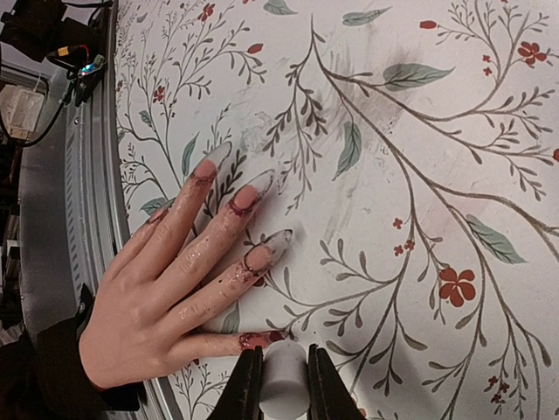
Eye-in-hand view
Operator: Compared to pixel (436, 283), how much farther from the lens is pixel (350, 42)?
a: 60 mm
b: 15 mm
c: 30 mm
d: 8 mm
Robot: c
Operator: Compared to pixel (85, 314), how much farther from the lens is pixel (76, 303)?
a: 28 mm
b: 46 mm
Robot: b
Operator: What's the distance to pixel (246, 181) from the camera position?
a: 18 mm
b: 74 mm
c: 152 mm
d: 36 mm
Robot: c
Operator: what depth is pixel (303, 83) at
a: 74 mm
b: 268 mm
c: 39 mm
d: 141 mm
Robot: d
